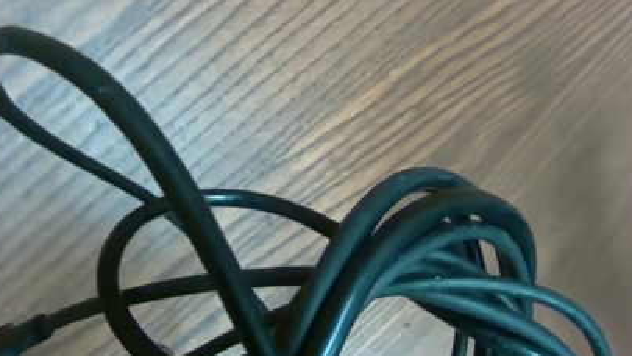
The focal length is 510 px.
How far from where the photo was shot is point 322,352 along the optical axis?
79 millimetres

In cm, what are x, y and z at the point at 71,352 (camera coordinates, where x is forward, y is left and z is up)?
(21.7, 10.9, -7.7)

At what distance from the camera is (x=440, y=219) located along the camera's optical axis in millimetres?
101

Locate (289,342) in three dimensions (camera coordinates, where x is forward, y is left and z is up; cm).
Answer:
(8.0, 0.4, -2.6)

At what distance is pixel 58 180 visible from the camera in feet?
0.730

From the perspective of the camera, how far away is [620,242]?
0.357 m

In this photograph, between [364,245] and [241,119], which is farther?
[241,119]

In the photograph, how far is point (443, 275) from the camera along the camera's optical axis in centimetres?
10.4

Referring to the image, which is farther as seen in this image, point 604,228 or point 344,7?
point 604,228

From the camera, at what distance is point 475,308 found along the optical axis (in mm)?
106

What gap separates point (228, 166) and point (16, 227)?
0.098m

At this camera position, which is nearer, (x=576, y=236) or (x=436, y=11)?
(x=436, y=11)

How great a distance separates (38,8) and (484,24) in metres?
0.251

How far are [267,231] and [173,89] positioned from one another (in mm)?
84

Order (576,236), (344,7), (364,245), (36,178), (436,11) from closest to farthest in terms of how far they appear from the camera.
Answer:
(364,245)
(36,178)
(344,7)
(436,11)
(576,236)

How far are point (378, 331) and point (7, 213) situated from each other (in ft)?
0.632

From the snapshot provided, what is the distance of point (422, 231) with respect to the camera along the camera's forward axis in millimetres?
97

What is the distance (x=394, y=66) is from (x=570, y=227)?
0.164m

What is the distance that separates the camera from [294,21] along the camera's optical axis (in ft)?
0.901

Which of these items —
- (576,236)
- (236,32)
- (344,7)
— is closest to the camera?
(236,32)

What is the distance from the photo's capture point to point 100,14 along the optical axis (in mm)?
236

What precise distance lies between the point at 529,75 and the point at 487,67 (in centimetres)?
3.5

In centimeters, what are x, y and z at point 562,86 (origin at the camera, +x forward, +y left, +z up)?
(34.7, -16.6, 6.1)
